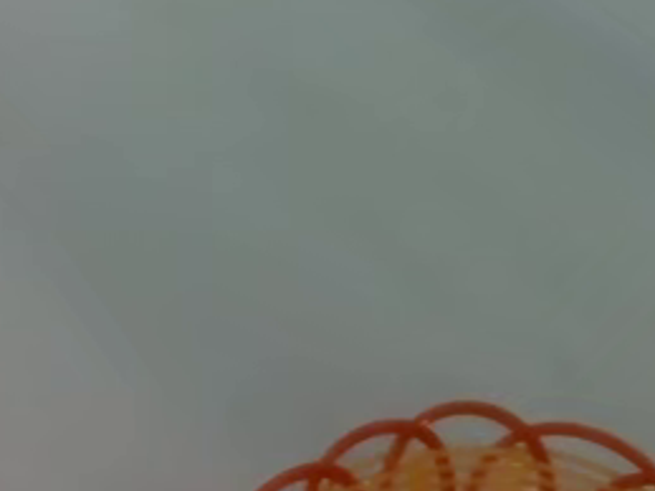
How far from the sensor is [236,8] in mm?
600

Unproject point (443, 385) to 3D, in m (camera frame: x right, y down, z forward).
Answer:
(0.036, 0.043, 0.473)

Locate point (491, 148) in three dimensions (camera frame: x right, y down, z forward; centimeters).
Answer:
(6.3, -3.7, 58.6)

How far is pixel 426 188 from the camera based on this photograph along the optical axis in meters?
0.550

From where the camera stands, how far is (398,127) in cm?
57.5

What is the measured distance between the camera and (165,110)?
533mm

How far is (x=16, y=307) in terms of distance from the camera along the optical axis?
43.7 centimetres

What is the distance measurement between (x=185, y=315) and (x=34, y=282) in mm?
45

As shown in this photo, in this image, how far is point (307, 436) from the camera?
438mm

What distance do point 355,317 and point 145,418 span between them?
89 millimetres

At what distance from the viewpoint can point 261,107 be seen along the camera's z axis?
554 millimetres

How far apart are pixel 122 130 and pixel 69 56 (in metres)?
0.041

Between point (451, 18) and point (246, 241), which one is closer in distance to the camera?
point (246, 241)

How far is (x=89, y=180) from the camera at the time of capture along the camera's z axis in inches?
19.30

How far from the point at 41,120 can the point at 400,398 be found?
151 mm

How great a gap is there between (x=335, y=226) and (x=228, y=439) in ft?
0.365

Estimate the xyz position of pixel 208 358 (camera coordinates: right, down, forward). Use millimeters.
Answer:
(-34, 33, 448)

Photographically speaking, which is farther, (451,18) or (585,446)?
(451,18)

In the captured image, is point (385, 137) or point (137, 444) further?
point (385, 137)

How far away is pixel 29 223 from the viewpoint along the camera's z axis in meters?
0.465

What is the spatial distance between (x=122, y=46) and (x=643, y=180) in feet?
0.691
